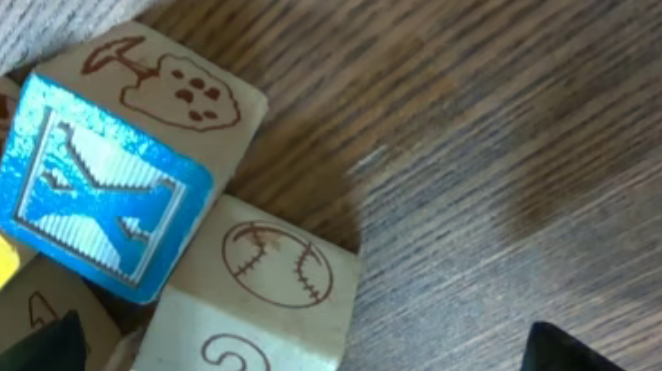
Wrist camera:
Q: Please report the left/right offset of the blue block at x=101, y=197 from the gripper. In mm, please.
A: I'd say 29 mm left.
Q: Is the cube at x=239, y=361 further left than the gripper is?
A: Yes
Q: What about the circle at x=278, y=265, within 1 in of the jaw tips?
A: Yes
